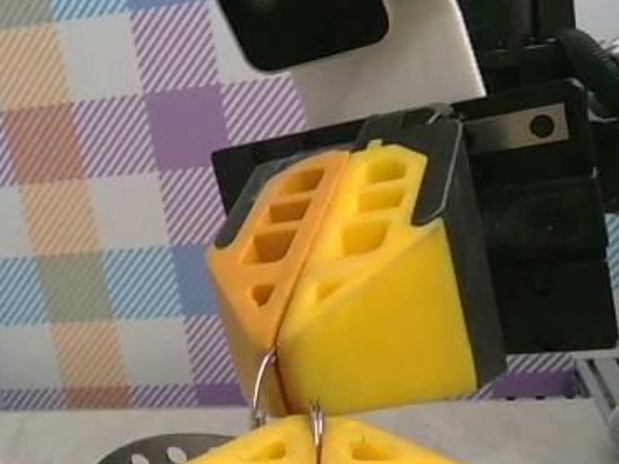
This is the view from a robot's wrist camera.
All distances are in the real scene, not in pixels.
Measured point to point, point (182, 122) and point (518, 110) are 597 mm apart.
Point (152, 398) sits 825 mm from the camera.
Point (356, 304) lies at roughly 108 mm from the camera.
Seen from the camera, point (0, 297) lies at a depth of 820 mm.
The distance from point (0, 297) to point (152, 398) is 227 mm.
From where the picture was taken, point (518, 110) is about 165 mm away.
